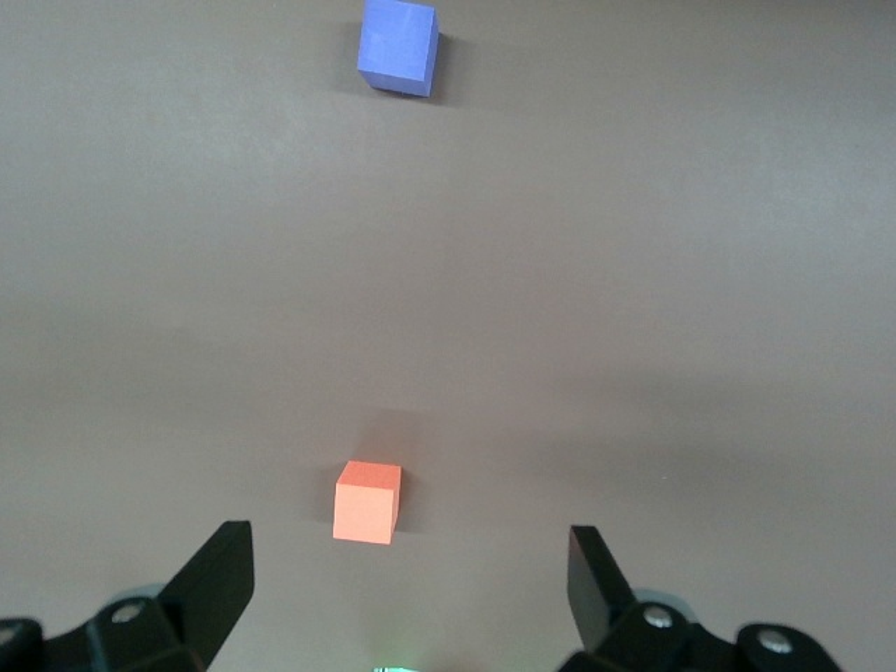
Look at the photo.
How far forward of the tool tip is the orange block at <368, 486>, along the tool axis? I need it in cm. Around 38.2 cm.
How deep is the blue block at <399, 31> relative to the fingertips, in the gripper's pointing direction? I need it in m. Around 0.333 m.
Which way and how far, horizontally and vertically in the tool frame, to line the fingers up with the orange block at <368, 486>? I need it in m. Left 0.071 m / down 0.138 m.
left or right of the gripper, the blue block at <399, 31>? Left.
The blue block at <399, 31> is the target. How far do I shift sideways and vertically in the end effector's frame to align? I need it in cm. Left 3.1 cm / up 28.6 cm.
